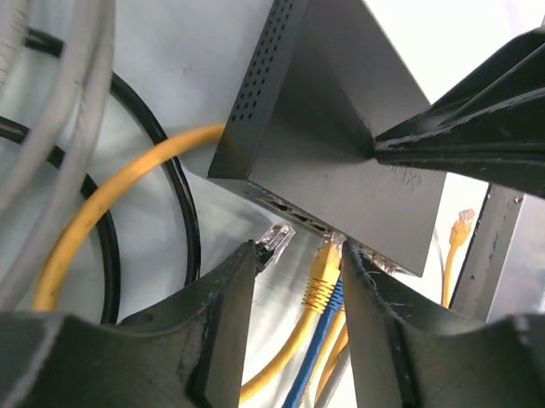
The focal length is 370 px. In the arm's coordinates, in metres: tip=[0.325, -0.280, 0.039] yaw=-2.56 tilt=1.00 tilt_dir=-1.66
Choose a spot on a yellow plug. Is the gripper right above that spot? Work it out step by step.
Yellow plug: at (323, 276)
Spot straight below the gripper: (271, 244)
Gap right in the image ≈ 0.016 m
Gap up in the image ≈ -0.014 m
Image right, in the arm's axes = (cos(yaw), sin(yaw)) = (cos(-2.56), sin(-2.56)) = (-0.836, -0.549)
Image up, in the arm's axes = (-sin(yaw), cos(yaw)) = (0.549, -0.836)
Move = gap right × image right + gap up × image up = 0.016 × (-0.836, -0.549) + (-0.014) × (0.549, -0.836) = (-0.021, 0.003) m
New position = tip + move = (0.325, -0.280) + (-0.021, 0.003) = (0.304, -0.277) m
Distance to move = √((-0.021)² + 0.003²) = 0.021 m
Lined up (within 0.02 m)? 0.021 ≥ 0.02, so no
